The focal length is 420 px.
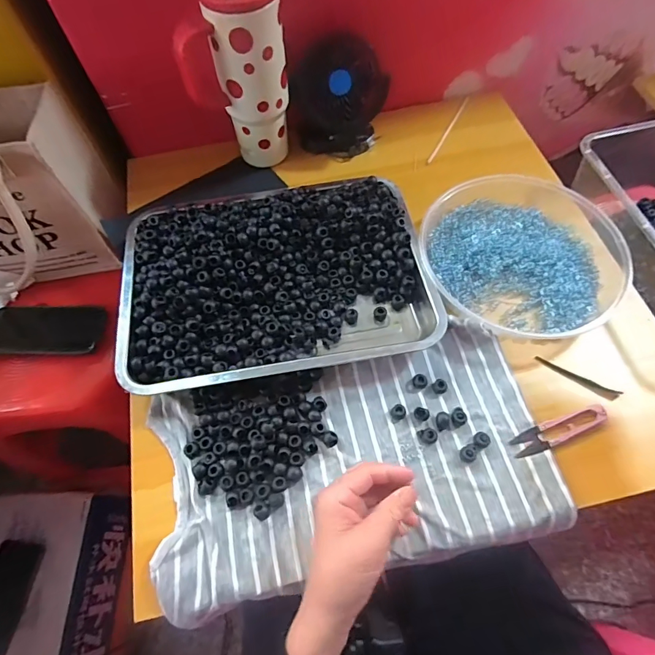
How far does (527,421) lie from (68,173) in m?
0.60

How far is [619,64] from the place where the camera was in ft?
2.29

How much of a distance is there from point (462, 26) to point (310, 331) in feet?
1.70

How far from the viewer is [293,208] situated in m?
0.51

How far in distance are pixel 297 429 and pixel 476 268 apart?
11.10 inches

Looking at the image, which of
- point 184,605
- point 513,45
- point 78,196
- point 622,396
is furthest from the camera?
point 513,45

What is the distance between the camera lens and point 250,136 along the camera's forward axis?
57.0 centimetres

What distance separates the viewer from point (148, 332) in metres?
0.45

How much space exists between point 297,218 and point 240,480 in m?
0.30

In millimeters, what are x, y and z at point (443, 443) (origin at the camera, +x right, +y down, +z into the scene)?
(117, 117, 422)

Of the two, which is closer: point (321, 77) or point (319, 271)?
point (319, 271)

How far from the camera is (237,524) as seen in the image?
15.43 inches

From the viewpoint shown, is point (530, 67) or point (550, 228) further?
point (530, 67)

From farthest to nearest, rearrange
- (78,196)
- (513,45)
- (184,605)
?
(513,45) > (78,196) > (184,605)

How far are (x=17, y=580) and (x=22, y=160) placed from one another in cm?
66.5

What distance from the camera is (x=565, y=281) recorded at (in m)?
0.48

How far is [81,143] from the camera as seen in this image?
546mm

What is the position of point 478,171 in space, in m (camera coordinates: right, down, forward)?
(0.216, -0.224, 0.604)

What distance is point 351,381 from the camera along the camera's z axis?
0.45m

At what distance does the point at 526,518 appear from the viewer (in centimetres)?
38.8

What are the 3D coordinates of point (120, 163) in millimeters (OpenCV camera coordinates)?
(-325, -256, 649)

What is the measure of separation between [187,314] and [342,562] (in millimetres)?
297

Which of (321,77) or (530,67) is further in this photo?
(530,67)
